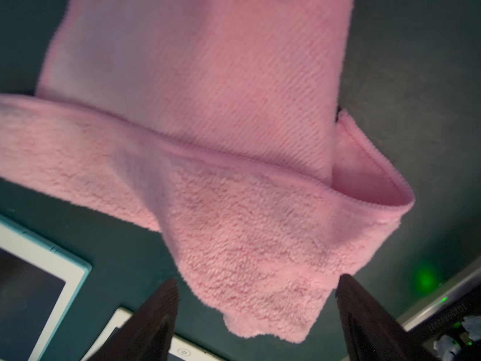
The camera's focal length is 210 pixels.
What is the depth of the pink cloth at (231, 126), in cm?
9.4
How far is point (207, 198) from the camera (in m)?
0.10
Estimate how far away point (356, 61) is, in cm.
9.3
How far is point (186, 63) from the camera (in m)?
0.09
